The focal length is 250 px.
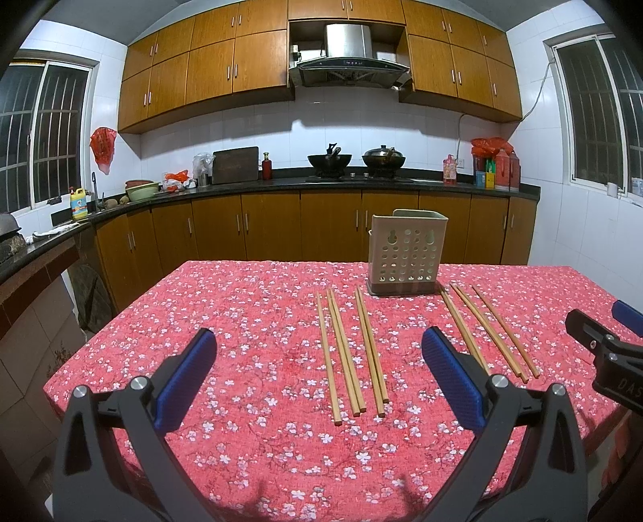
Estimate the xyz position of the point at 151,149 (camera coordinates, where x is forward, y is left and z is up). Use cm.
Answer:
(186.6, 170.3, 113.9)

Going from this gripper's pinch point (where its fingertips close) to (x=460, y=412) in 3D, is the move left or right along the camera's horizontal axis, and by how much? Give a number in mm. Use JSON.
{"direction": "right", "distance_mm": 50}

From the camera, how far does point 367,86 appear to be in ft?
5.473

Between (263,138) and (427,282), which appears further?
(263,138)

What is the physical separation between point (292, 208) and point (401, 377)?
137.4 centimetres

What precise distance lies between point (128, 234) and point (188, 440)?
1639mm

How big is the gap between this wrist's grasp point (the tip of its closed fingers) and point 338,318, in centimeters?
23.9

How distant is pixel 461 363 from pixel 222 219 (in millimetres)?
1657

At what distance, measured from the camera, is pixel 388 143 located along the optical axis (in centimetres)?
186.3

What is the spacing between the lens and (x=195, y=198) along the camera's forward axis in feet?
4.885

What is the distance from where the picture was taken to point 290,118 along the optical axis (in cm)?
180.9

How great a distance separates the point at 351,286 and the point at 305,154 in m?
1.728

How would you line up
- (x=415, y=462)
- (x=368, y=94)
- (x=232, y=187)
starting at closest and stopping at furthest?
(x=415, y=462), (x=232, y=187), (x=368, y=94)

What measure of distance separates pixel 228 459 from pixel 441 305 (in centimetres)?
38.9

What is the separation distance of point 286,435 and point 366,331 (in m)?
0.184

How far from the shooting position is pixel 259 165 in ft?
6.315

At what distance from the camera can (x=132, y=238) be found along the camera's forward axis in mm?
1311

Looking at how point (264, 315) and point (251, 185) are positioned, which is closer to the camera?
point (264, 315)

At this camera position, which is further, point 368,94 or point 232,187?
point 368,94

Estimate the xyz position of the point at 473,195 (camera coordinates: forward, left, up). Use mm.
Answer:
(1450, -1075, 466)

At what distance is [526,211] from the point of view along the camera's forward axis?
57.37 inches

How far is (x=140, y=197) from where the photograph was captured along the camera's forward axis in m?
1.706

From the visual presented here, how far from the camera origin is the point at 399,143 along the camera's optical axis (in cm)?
185.5

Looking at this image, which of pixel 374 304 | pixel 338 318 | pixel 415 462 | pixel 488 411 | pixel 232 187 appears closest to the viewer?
pixel 488 411

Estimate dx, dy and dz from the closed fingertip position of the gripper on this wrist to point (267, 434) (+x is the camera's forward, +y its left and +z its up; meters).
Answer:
(0.054, 0.048, -0.125)

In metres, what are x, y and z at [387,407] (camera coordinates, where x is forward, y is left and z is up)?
(0.211, -0.068, -0.147)

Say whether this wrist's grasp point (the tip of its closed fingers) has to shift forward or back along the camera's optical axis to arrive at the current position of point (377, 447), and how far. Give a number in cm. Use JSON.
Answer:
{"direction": "forward", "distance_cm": 3.9}
